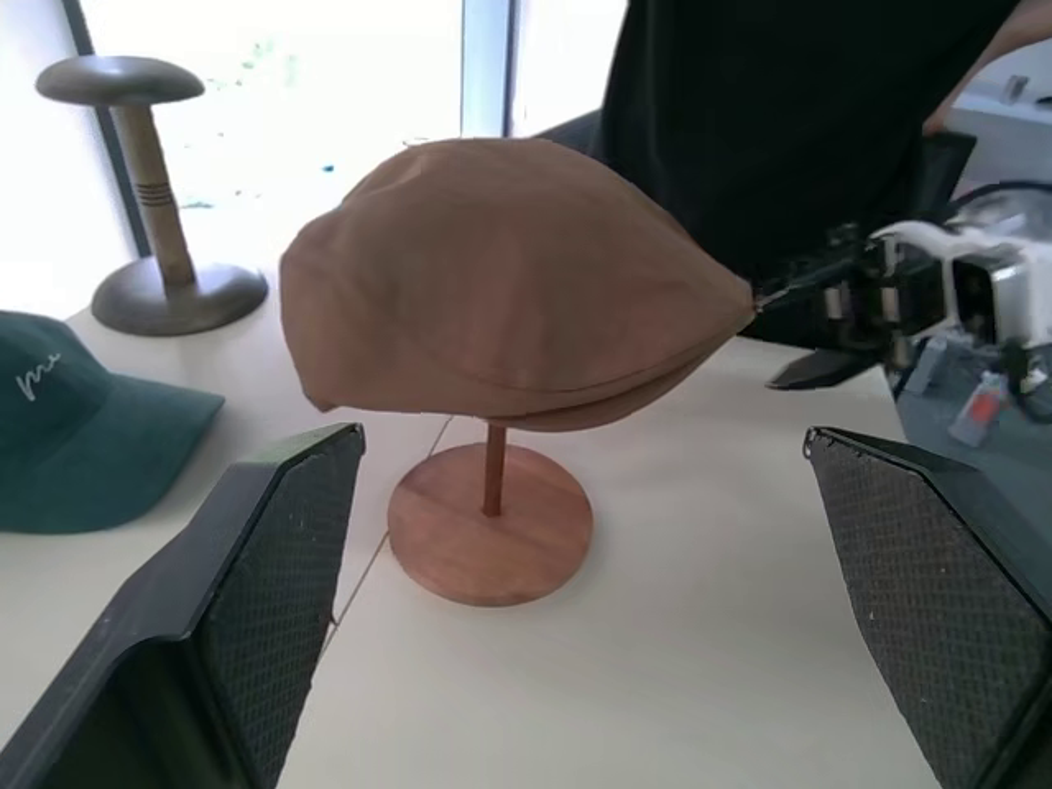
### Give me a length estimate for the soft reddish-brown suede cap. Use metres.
0.211

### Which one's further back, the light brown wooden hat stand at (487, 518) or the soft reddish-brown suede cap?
light brown wooden hat stand

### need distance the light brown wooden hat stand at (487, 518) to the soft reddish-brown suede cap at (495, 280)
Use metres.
0.205

